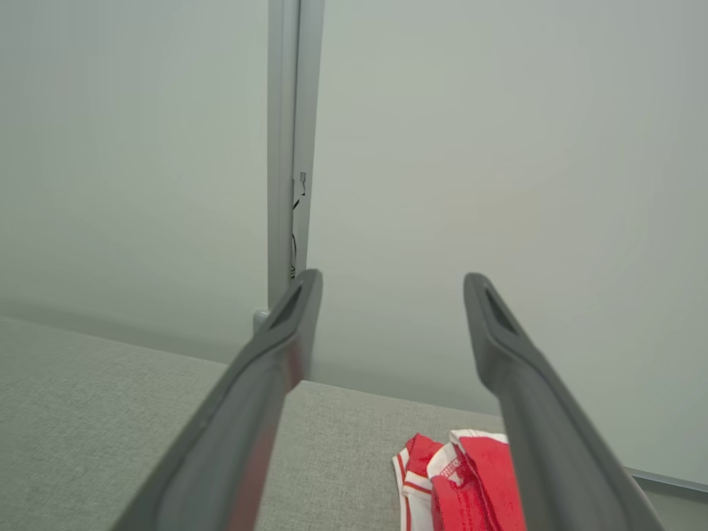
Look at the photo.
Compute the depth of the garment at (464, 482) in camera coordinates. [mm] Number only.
271
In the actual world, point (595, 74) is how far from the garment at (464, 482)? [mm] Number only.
470
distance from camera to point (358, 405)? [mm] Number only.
369
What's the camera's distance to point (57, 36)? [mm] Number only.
509
